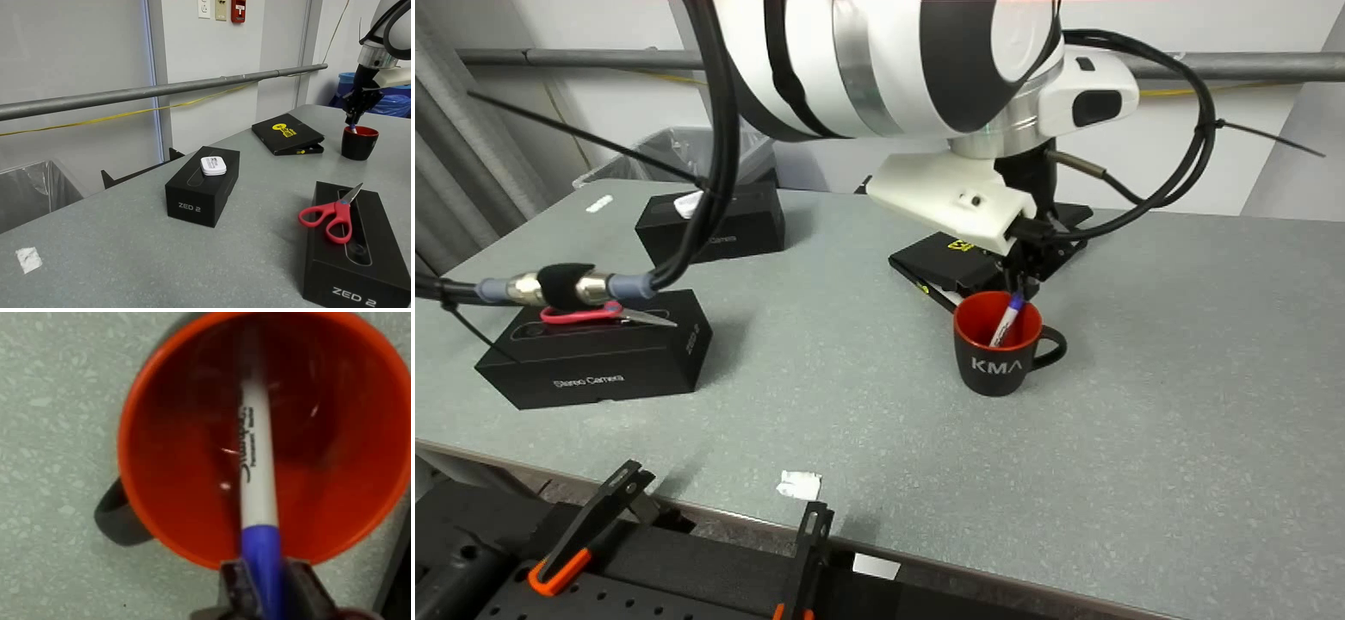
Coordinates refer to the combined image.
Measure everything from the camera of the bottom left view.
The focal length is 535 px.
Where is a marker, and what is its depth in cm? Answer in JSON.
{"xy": [260, 486], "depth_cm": 17.5}
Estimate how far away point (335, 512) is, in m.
0.199
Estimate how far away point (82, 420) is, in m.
0.253
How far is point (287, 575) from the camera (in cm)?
16.0
